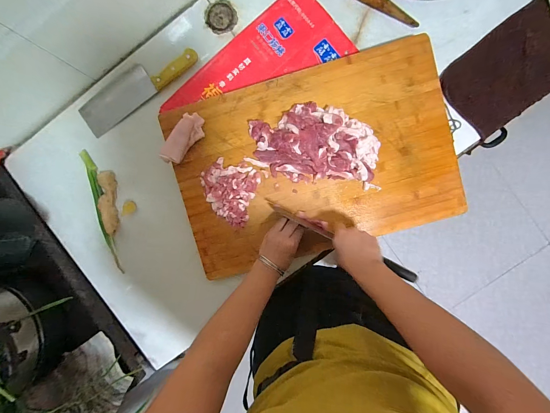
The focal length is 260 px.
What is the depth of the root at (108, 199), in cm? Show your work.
Edges: (107, 170), (110, 236)
True span ~ 14.5 cm
Span in the image = sqrt((110 - 107)**2 + (236 - 170)**2) = 66 px
Depth = focal length * true span / span in the image = 260 * 14.5 / 66 = 57.1 cm
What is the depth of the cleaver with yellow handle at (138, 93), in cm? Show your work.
Edges: (88, 126), (190, 48)
True span ~ 27.9 cm
Span in the image = sqrt((190 - 88)**2 + (126 - 48)**2) = 128 px
Depth = focal length * true span / span in the image = 260 * 27.9 / 128 = 56.7 cm
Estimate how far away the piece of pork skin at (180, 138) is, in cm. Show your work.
Edges: (200, 116), (166, 161)
True span ~ 11.5 cm
Span in the image = sqrt((200 - 166)**2 + (161 - 116)**2) = 56 px
Depth = focal length * true span / span in the image = 260 * 11.5 / 56 = 53.4 cm
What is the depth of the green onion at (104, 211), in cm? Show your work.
Edges: (86, 150), (120, 271)
True span ~ 27.9 cm
Span in the image = sqrt((120 - 86)**2 + (271 - 150)**2) = 126 px
Depth = focal length * true span / span in the image = 260 * 27.9 / 126 = 57.6 cm
